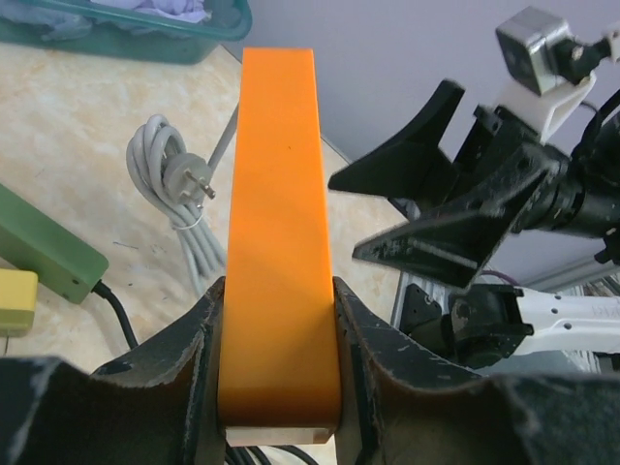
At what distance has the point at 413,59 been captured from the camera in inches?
25.24

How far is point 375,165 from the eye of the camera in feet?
1.111

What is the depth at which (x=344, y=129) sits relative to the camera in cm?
74.3

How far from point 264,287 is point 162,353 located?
40mm

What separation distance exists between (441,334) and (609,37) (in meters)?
0.372

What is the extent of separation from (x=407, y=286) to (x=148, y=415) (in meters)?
0.620

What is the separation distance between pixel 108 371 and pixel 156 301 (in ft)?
1.090

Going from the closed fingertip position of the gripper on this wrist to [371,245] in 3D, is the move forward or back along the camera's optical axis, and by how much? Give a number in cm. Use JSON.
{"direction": "forward", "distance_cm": 12.2}

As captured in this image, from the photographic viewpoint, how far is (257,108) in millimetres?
157

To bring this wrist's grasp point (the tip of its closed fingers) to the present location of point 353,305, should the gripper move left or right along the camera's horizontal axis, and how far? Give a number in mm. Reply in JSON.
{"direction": "right", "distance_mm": 22}

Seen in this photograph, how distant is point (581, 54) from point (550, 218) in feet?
0.369

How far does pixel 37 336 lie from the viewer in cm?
30.6

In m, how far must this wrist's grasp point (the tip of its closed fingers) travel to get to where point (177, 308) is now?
0.275

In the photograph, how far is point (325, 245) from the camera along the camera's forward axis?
0.125m

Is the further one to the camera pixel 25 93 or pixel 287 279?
pixel 25 93

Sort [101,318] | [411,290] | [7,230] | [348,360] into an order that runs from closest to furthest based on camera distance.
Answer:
[348,360] → [7,230] → [101,318] → [411,290]

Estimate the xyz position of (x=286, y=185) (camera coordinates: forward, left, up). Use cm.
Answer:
(13.6, 0.8, 1.5)

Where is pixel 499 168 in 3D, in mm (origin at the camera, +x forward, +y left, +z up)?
(277, -121, 41)

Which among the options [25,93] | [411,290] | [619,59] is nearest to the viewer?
[619,59]

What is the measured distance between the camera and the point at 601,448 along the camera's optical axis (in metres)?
0.031

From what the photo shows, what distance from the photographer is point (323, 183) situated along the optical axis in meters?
0.139

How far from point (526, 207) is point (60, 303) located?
0.345 m

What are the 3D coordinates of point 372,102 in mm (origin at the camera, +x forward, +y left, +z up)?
(700, -102, 216)

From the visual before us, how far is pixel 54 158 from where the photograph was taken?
37.6cm

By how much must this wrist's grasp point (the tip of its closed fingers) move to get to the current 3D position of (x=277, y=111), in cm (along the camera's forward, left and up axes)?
(0.7, 0.2, 6.4)

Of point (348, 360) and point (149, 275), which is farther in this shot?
point (149, 275)

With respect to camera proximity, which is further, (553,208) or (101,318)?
(101,318)
